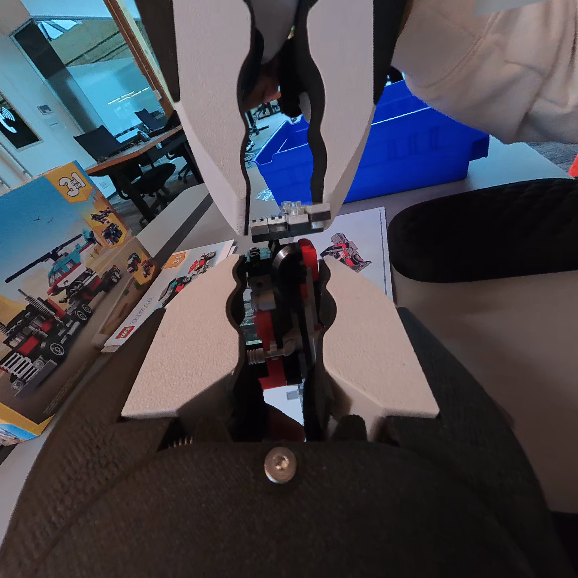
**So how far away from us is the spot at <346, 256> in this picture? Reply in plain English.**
Maybe 32.1 centimeters.

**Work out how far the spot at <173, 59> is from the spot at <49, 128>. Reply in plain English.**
Straight line: 594.5 centimeters.

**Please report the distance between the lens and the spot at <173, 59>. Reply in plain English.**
Estimated at 9.0 centimeters.

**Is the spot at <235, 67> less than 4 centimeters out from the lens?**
No

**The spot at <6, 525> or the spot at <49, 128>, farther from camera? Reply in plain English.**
The spot at <49, 128>.

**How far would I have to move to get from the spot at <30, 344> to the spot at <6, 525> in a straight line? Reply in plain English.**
The distance is about 14.7 centimeters.

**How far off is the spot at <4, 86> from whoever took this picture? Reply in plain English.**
The depth is 357.7 centimeters.

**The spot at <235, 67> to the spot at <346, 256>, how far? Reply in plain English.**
Looks like 24.5 centimeters.

